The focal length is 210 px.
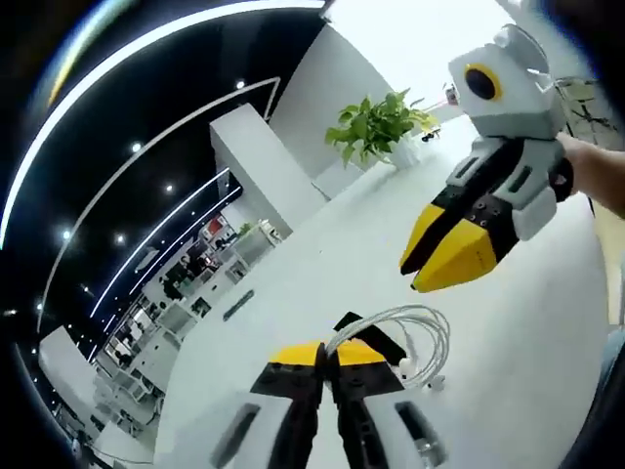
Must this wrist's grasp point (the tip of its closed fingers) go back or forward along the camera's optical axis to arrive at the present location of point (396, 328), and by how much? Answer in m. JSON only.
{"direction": "forward", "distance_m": 0.077}

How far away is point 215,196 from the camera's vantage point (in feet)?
15.248

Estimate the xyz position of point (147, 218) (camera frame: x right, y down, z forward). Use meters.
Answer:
(-3.744, -0.621, 3.229)

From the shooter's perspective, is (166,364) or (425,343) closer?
(425,343)

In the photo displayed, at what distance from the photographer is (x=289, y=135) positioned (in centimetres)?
335.3

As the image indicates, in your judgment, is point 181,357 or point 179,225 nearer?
point 181,357

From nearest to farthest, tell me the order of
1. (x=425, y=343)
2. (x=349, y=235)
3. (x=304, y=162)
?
1. (x=425, y=343)
2. (x=349, y=235)
3. (x=304, y=162)

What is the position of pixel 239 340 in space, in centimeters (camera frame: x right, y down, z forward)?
(-19.1, 21.7, 41.8)

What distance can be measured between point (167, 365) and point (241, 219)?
3918mm

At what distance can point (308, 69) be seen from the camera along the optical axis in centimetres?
204.9

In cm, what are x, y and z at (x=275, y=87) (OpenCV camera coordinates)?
(-73.8, -255.3, 250.9)

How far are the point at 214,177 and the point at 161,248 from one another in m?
2.316

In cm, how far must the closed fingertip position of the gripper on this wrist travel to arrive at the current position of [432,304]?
14.5

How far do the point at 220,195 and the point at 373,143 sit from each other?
4938 mm

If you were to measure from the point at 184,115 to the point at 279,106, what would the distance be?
170.3cm

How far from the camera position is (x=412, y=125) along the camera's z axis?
24.69 inches

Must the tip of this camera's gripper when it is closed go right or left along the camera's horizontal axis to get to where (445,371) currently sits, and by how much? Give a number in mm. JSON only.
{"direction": "right", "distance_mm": 106}

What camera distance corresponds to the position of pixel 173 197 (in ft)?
11.482

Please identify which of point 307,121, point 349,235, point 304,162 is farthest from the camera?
point 304,162

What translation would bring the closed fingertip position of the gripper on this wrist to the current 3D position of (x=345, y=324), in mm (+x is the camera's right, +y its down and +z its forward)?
(34, 53, 137)

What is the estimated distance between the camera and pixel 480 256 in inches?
3.17

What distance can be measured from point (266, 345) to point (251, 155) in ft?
9.075

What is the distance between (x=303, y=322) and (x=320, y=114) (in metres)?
3.053

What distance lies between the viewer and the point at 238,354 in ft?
1.186

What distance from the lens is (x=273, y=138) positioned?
2669 millimetres

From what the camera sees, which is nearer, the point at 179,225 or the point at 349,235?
the point at 349,235

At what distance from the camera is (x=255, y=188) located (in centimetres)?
269.2
